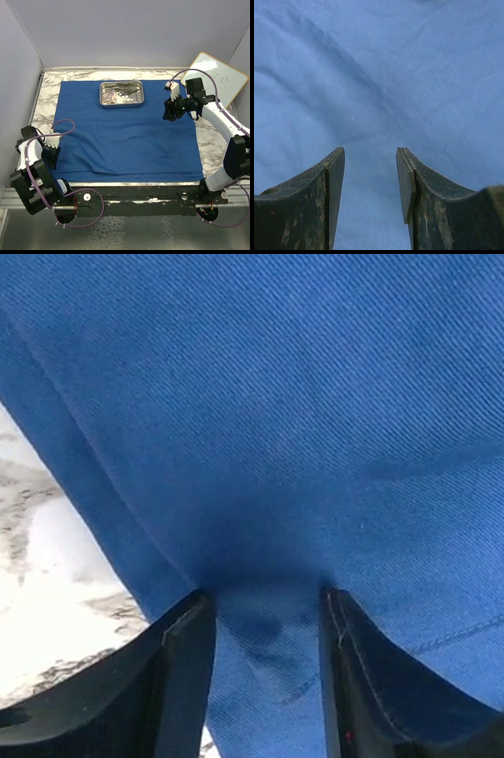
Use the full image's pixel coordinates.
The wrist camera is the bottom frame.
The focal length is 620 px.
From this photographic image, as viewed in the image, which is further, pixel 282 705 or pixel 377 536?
pixel 282 705

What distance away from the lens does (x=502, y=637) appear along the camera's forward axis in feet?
0.515

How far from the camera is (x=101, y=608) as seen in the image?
0.528ft

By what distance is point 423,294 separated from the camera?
0.322ft

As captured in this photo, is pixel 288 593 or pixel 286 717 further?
pixel 286 717

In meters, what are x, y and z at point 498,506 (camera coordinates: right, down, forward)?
(0.053, 0.000, 0.129)

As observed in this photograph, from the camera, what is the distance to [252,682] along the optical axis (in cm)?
17.2

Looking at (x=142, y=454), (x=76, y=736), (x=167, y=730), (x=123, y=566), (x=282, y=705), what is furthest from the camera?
(x=282, y=705)

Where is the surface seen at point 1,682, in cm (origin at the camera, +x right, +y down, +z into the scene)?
(-7.2, 5.1, 18.0)

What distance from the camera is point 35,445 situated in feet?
0.421

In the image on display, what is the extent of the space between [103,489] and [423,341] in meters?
0.071

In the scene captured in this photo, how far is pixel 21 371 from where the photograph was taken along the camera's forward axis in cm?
11.7

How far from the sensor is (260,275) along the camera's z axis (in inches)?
3.97

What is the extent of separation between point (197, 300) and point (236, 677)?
0.342 ft

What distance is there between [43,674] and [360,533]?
0.102m

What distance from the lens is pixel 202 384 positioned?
114mm

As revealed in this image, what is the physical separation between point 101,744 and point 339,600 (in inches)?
2.91

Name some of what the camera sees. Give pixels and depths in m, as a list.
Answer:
- cloth (416, 379): 0.107 m
